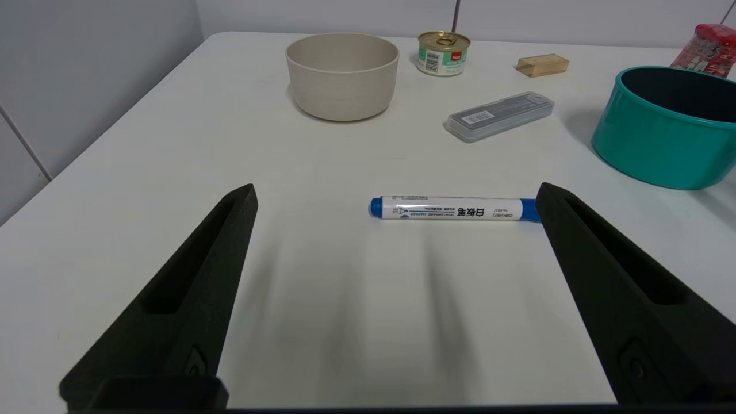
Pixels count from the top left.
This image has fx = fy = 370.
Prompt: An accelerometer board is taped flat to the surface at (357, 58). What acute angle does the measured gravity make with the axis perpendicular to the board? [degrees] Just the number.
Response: 78

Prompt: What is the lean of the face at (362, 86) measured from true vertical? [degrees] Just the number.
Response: 10

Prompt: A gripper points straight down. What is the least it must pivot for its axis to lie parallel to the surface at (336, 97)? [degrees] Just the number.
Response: 12

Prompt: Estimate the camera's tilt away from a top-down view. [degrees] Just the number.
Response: 49

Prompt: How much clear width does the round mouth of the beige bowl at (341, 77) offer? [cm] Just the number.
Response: 10.4

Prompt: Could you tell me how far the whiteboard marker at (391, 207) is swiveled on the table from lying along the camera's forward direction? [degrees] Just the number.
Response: 88

